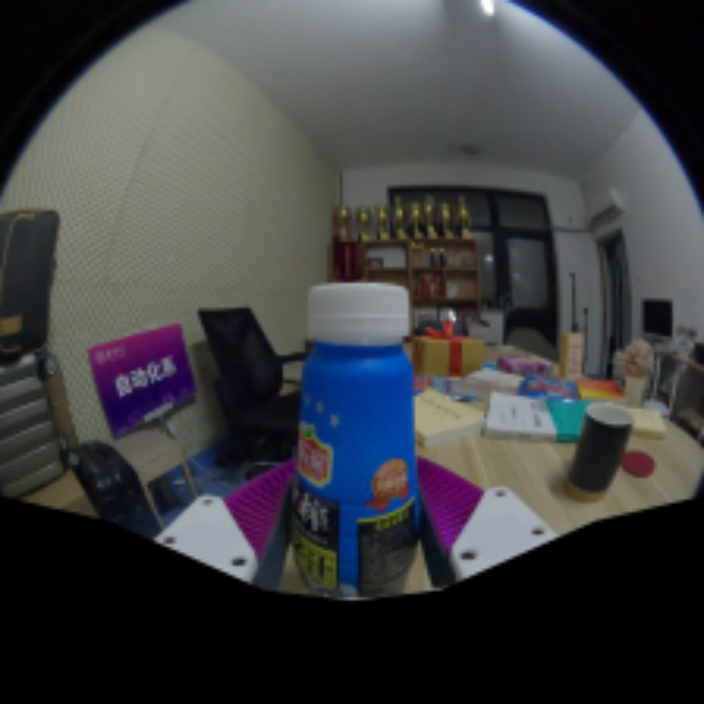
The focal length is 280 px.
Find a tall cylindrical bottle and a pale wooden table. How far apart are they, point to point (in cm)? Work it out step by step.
Tall cylindrical bottle: at (356, 441), depth ~ 8.5 cm
Pale wooden table: at (504, 460), depth ~ 33.4 cm
Offset across the image ~ 25.6 cm
Depth offset = 33.4 - 8.5 = 24.9 cm
Straight-line distance = sqrt(offset across the image**2 + depth offset**2) = sqrt(25.6**2 + 24.9**2) = 35.7 cm
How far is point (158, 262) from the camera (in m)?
1.098
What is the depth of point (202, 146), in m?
1.151
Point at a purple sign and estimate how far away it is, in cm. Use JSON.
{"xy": [139, 378], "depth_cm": 99.8}
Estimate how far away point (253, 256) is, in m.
1.913
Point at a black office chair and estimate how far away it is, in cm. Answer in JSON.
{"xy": [240, 369], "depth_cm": 133.4}
